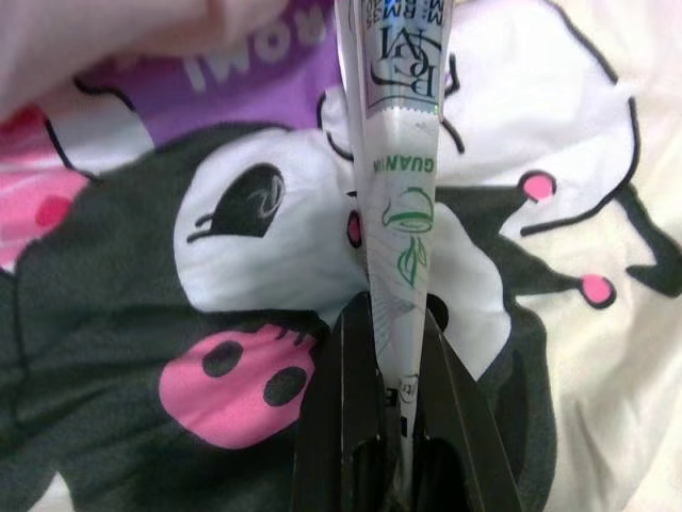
Input: How much distance separates the camera from the cartoon-printed quilt at column 212, row 320?
Options: 5.1 cm | 10.2 cm | 2.6 cm
Output: 10.2 cm
Input: Judging from the image, how far is the flat white tube at column 392, row 159 from the cartoon-printed quilt at column 212, row 320?
Options: 3.1 cm | 6.0 cm
Output: 6.0 cm
Input: Given the surface at column 635, row 434 and the flat white tube at column 392, row 159, return the one closer to the camera.
Options: the surface at column 635, row 434 | the flat white tube at column 392, row 159
Output: the flat white tube at column 392, row 159
